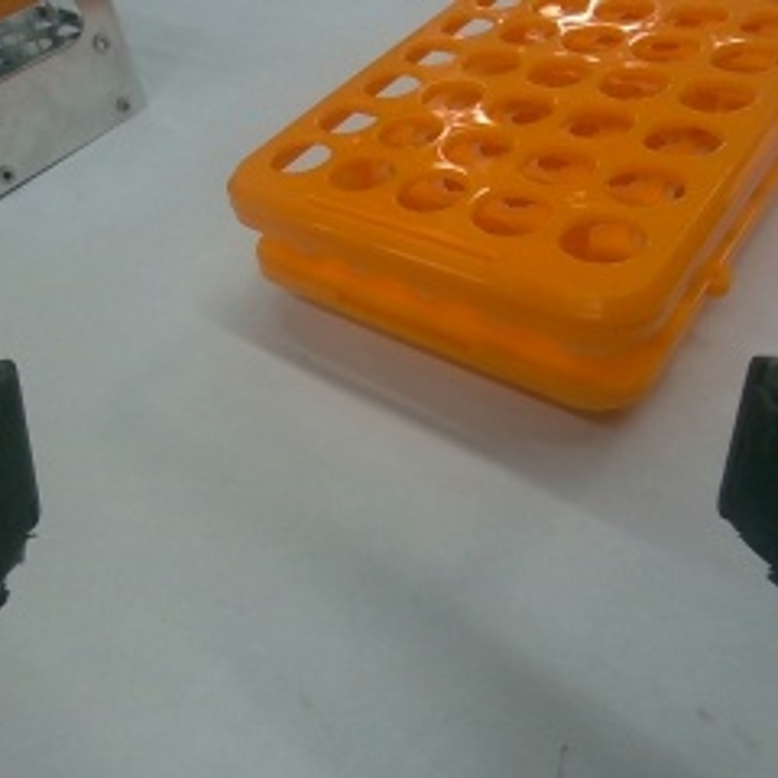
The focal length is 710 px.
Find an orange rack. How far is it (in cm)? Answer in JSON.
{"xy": [510, 199], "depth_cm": 17.3}
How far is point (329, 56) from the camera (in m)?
0.362
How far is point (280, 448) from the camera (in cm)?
19.4
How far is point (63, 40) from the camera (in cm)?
31.9
